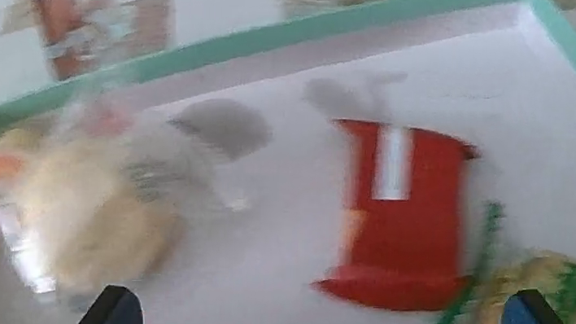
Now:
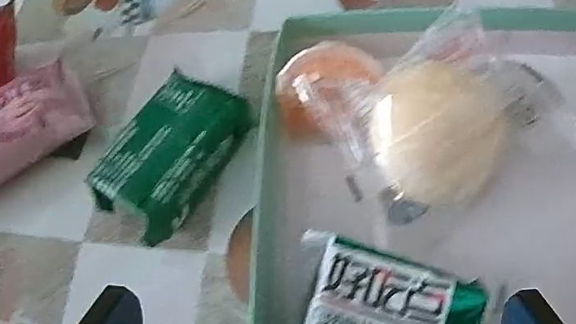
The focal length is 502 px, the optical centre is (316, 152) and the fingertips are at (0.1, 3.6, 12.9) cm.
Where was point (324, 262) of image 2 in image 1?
out of view
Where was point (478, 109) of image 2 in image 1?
[86, 197]
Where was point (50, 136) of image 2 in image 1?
out of view
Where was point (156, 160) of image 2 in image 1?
out of view
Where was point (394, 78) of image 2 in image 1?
[41, 166]
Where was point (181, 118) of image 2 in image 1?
out of view
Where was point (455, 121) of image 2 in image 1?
[67, 215]
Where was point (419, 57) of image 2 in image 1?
[74, 133]
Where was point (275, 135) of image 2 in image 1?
out of view
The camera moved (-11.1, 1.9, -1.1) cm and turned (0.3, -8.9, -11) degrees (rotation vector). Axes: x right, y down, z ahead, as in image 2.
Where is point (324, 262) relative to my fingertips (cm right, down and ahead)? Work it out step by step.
In image 1: out of view, so can't triangulate
Estimated depth ≈ 16.8 cm
Right of the camera = (x − centre x) × depth / focal length = (324 − 316) × 16.8 / 502 = 0.3 cm
Down from the camera = (y − centre y) × depth / focal length = (262 − 152) × 16.8 / 502 = 3.7 cm
Offset = (right, down, depth) − fingertips = (0.3, 3.7, 16.8) − (0.1, 3.6, 12.9) = (0.2, 0.1, 3.9) cm
Between the fingers? no
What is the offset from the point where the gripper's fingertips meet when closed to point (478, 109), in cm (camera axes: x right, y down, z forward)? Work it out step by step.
In image 1: (86, 197)
Lens distortion: large, but it has little effect on this depth
With the camera's turn undone = (86, 197) rotated by (-0.3, 8.9, 11) degrees = (170, 162)
Parallax in x = 170 − 478 = -308 px
Pixels from centre = 170 − 316 = -146 px
Depth = (focal length × move right − pixels from centre × move ahead) / parallax = (502 × (-11.1) − (-146) × (-1.1)) / (-308) = (-5572.2 − 160.6) / (-308) = -5732.8 / (-308) = 18.6 cm
Right of the camera ≈ 6.2 cm
Down from the camera ≈ -1.7 cm
Offset = (right, down, depth) − fingertips = (6.2, -1.7, 18.6) − (0.1, 3.6, 12.9) = (6.1, -5.3, 5.7) cm
Between the fingers? no
